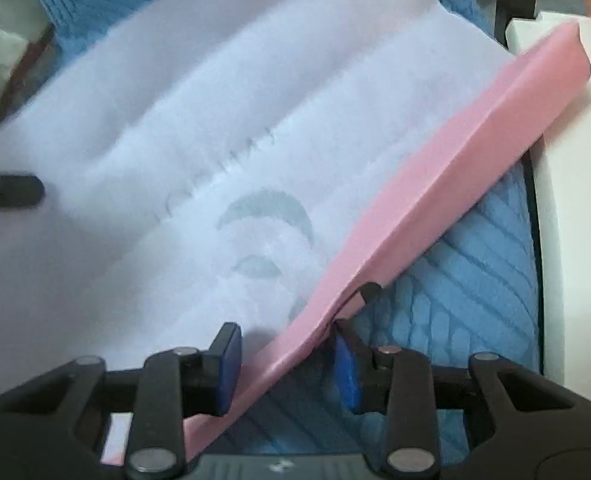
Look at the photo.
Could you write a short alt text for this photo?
A robot gripper's jaws are at the pink edge of a white cloth lying over a blue textured fabric.
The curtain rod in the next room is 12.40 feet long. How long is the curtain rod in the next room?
12.40 feet
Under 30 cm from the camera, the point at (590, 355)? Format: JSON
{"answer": true}
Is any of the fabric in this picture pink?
Yes, the edging is pink.
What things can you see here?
White cloth with pink edging, blue textured fabric, black gripper with blue parts, white object at the right
